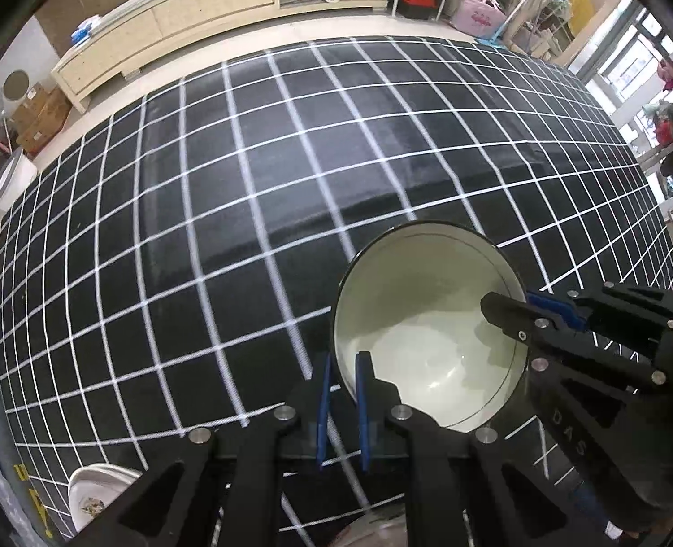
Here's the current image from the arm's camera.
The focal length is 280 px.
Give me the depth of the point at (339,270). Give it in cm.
17.3
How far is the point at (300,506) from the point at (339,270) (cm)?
16.3
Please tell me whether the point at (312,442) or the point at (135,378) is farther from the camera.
point at (135,378)
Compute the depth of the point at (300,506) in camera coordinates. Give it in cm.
13.2
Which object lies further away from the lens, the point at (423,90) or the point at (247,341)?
point at (423,90)
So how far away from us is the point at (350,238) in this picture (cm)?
17.9
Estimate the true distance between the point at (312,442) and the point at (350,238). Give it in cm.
13.4
